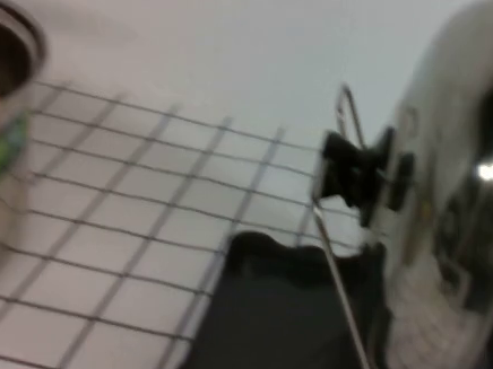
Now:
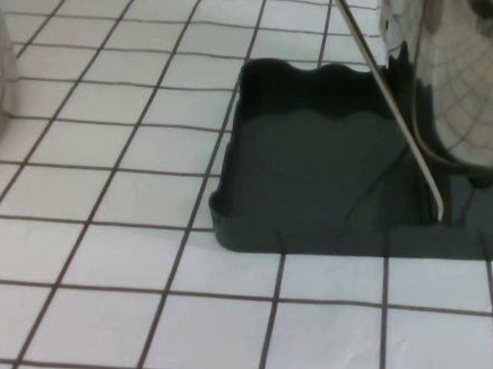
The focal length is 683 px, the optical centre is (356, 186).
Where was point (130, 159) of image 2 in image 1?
[111, 311]
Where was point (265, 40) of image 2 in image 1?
[257, 204]
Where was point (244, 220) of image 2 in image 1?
out of view
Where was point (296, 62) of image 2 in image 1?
[280, 233]
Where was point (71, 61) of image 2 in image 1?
[78, 200]
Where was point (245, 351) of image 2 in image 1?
out of view
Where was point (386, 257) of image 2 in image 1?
out of view
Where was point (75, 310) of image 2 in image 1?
out of view
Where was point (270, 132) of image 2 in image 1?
[241, 301]
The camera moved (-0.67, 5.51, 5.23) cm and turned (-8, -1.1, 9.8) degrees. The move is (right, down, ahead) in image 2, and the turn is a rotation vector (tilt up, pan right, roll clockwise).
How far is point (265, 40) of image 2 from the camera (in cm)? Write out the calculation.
Same point in image 1: (257, 204)
Lens distortion: small
Without the rotation = (257, 204) rotated by (8, 1.1, -9.8) degrees = (266, 124)
Disparity in y = 124 - 40 = 84 px
Pixels from centre = 124 - 186 = -62 px
Depth = (focal length · move down - pixels from centre · move ahead) / disparity = (683 · 5.51 - (-62) · 5.23) / 84 = (3763.33 - (-324.26)) / 84 = 4087.59 / 84 = 48.7 cm
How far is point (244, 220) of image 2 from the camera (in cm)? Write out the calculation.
Same point in image 1: out of view, so can't triangulate
Depth ≈ 31.2 cm
